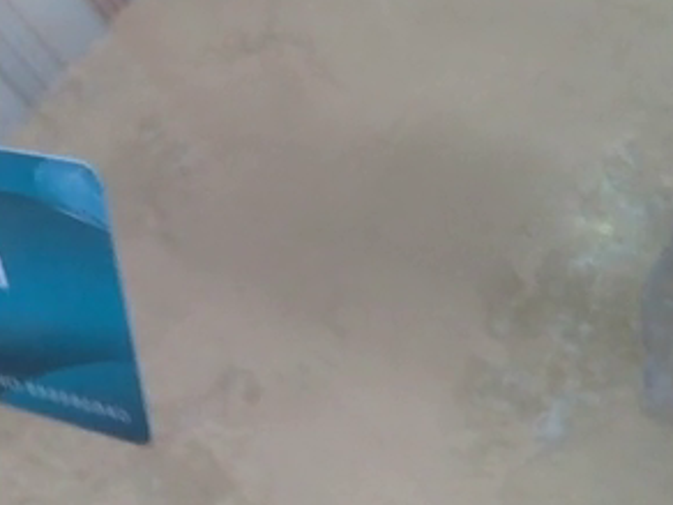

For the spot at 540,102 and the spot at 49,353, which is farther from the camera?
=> spot at 540,102
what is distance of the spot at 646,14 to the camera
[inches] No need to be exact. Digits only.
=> 18
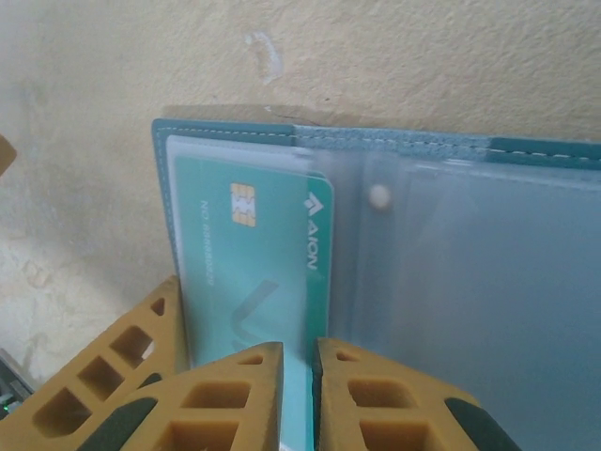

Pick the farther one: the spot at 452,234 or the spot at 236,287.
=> spot at 236,287
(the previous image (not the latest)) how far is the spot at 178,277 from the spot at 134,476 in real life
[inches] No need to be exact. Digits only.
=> 5
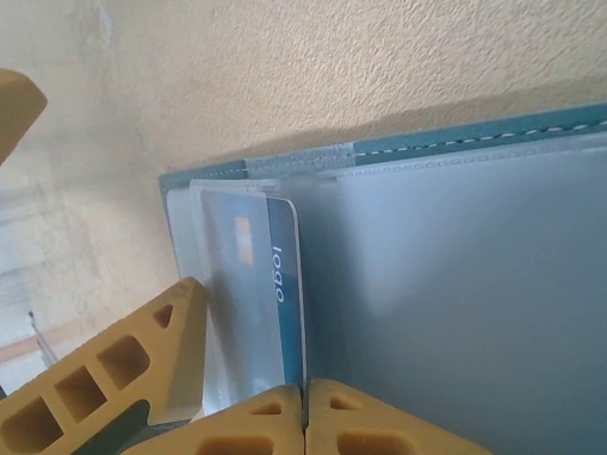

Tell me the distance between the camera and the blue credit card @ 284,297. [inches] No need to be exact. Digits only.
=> 4
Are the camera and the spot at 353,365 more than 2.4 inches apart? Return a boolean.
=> True
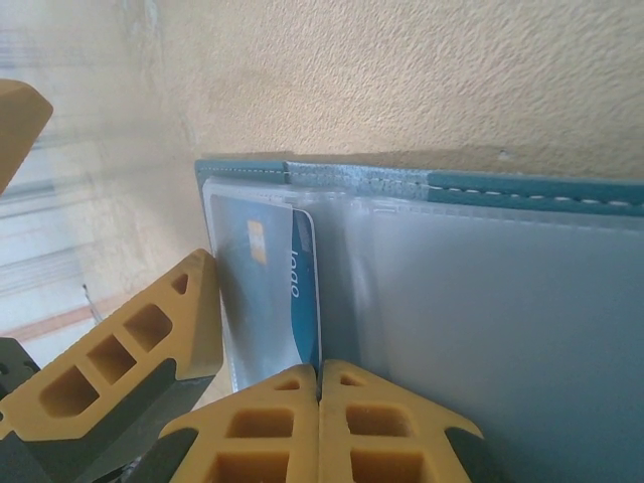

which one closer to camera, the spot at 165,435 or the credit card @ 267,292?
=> spot at 165,435
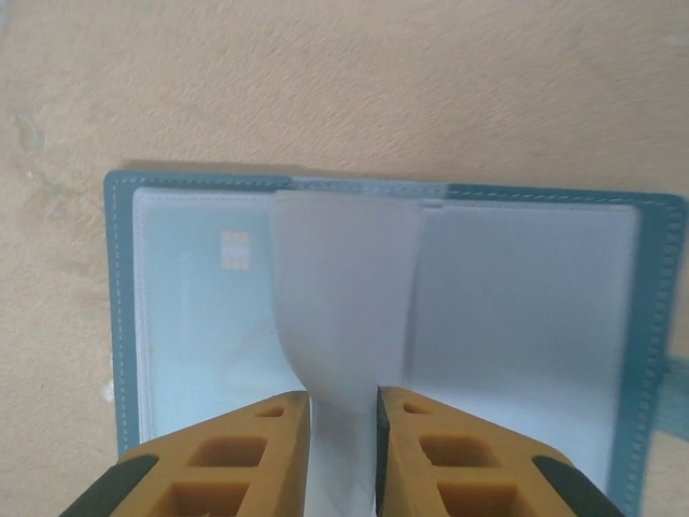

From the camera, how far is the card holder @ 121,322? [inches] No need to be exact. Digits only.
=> 5
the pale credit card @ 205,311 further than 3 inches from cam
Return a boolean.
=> True
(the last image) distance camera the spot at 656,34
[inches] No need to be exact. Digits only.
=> 4
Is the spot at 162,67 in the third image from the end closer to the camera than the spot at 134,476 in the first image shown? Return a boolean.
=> True
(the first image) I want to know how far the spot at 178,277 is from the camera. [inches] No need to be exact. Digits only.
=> 20
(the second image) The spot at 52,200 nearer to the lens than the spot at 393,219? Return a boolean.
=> False
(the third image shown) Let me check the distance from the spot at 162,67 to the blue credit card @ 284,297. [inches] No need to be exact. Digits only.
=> 4
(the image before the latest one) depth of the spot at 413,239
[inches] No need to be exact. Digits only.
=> 3
